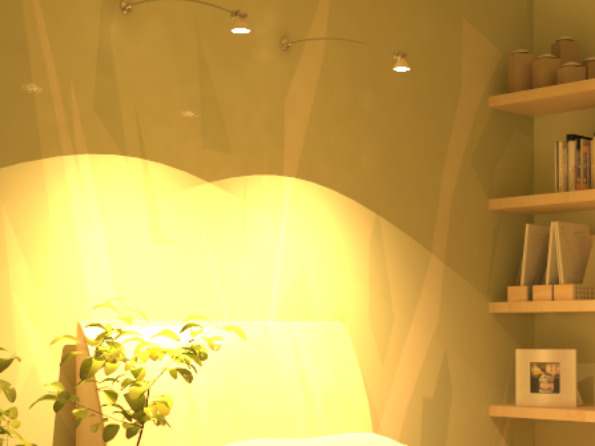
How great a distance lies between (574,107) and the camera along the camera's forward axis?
4600 millimetres

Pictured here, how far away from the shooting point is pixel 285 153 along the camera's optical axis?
386 centimetres

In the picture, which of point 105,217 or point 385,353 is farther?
point 385,353

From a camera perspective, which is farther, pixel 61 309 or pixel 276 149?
pixel 276 149

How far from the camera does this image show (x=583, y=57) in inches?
184

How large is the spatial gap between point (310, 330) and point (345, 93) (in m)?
0.84

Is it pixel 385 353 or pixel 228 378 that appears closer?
pixel 228 378

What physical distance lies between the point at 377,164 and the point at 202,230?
823mm

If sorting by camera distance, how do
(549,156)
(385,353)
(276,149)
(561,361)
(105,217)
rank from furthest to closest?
(549,156)
(561,361)
(385,353)
(276,149)
(105,217)

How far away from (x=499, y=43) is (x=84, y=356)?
7.53ft

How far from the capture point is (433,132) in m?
4.38

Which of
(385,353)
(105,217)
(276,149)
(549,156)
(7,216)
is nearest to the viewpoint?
(7,216)

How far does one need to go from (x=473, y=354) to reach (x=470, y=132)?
2.79ft

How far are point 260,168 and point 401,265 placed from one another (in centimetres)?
73

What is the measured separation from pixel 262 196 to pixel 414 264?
75 cm

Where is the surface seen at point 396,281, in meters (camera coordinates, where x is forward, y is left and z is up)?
(4.18, -0.35, -0.21)

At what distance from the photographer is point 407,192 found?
14.0 feet

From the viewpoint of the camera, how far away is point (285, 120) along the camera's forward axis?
3867 millimetres

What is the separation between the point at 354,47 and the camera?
4.12 meters

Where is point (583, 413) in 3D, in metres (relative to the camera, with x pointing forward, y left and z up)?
(4.19, -1.04, -0.69)

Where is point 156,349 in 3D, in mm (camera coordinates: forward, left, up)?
(2987, 356, -320)

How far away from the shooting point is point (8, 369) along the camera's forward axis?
3.12 meters

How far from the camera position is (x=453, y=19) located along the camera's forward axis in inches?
177
